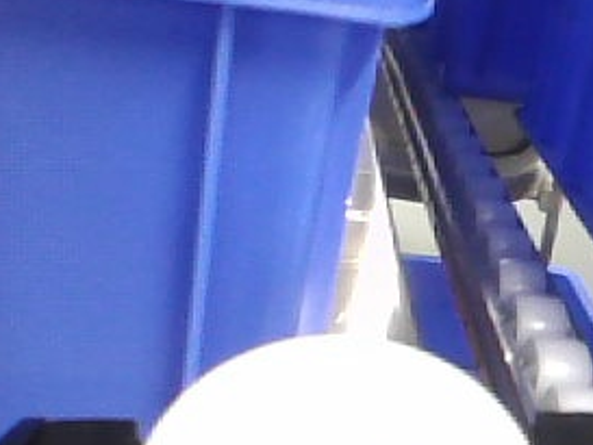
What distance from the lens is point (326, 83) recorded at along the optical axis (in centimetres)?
23.2

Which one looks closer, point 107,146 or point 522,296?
point 107,146

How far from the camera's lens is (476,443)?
9.5cm

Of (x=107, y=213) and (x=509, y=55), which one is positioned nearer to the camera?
(x=107, y=213)

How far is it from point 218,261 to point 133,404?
0.153ft

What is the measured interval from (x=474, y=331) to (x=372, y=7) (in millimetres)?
276

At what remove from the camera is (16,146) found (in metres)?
0.237

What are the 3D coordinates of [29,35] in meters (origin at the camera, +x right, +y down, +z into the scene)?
(-0.056, -0.039, 0.224)

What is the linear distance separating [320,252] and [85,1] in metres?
0.083

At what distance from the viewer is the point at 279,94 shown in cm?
23.3

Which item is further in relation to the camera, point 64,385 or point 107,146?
point 64,385

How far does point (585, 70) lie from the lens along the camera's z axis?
0.543 metres

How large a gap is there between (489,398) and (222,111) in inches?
5.81

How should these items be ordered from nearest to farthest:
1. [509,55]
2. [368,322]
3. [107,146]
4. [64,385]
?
[107,146]
[64,385]
[368,322]
[509,55]

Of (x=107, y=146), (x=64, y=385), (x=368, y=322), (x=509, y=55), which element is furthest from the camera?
(x=509, y=55)

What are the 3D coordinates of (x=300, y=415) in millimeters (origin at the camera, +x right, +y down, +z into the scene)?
(0, 18, 100)

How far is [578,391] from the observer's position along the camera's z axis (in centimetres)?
37.0

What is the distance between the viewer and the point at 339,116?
0.239m

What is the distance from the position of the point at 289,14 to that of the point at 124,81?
39 millimetres

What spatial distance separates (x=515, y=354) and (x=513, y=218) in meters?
0.118

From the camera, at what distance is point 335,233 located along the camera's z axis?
0.869ft

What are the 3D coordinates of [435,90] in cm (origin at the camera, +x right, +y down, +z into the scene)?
(9.0, -8.6, 68.8)

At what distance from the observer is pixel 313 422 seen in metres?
0.100
